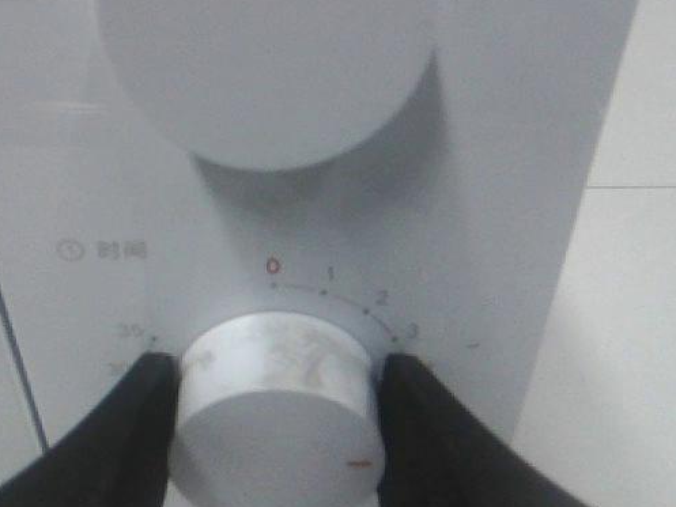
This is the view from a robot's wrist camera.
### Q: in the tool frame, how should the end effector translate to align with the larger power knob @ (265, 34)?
Roughly 0.1 inches left and 2.6 inches up.

